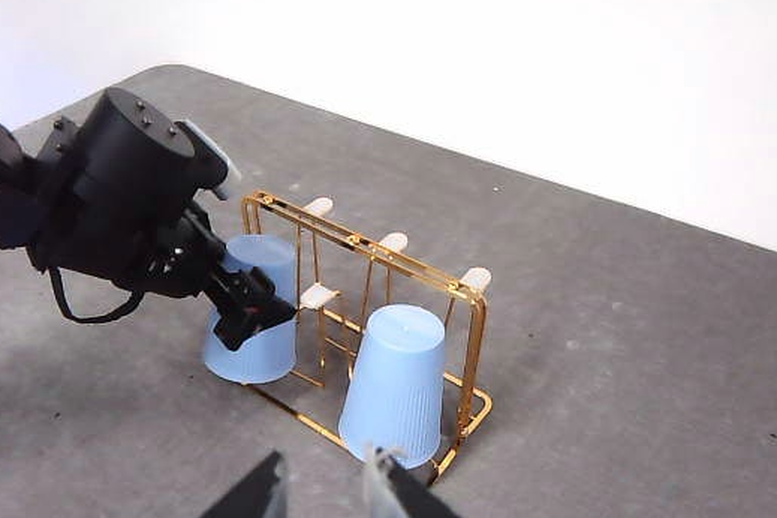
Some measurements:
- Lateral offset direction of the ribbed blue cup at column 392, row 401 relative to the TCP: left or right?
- I'd say right.
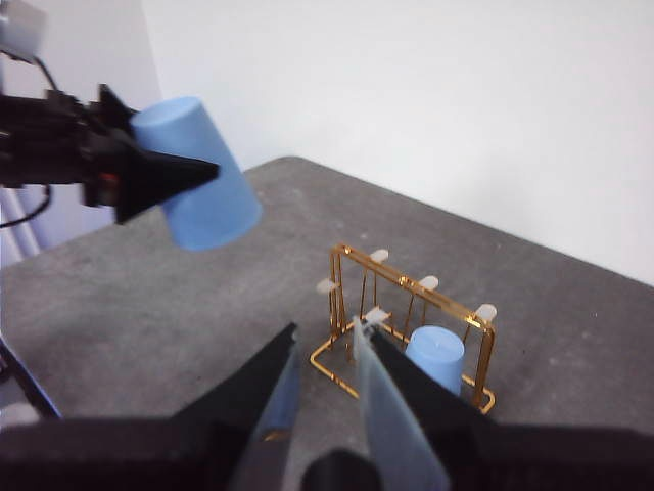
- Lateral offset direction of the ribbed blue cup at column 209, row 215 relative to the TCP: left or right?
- I'd say left.
